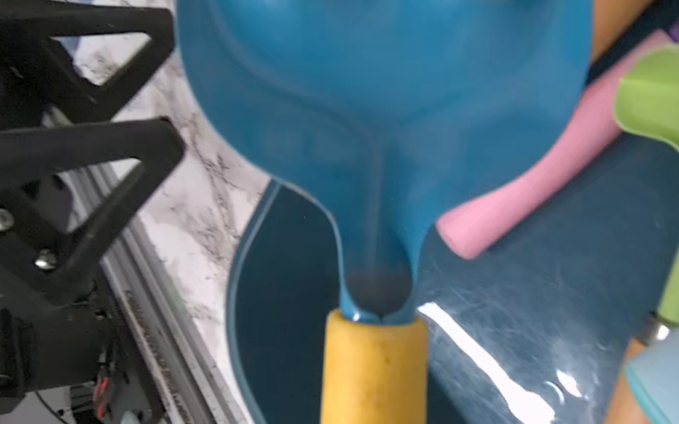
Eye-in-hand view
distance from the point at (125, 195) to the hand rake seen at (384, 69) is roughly 12 centimetres
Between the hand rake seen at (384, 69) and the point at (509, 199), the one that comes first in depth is the hand rake seen at (384, 69).
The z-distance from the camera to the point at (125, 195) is 18 centimetres.
